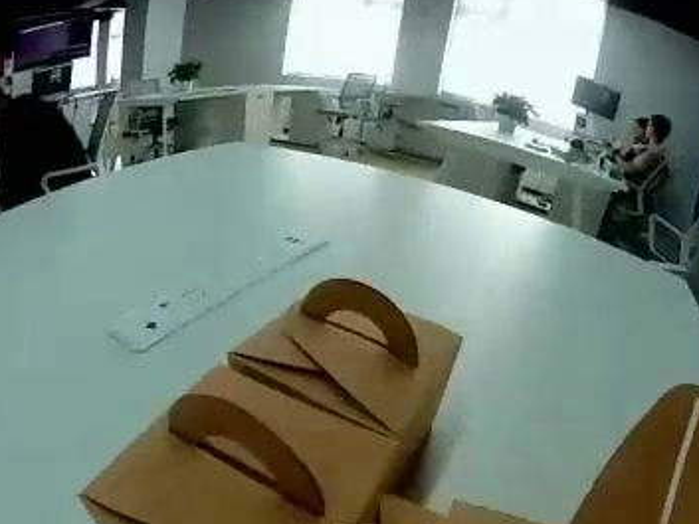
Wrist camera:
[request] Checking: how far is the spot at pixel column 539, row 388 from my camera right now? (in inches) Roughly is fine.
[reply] 13in
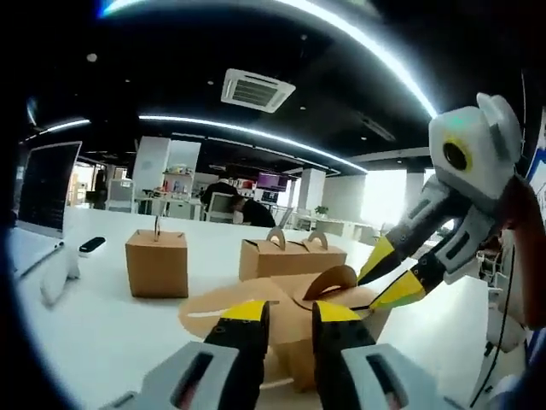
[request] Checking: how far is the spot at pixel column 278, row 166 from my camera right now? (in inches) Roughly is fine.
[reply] 227in
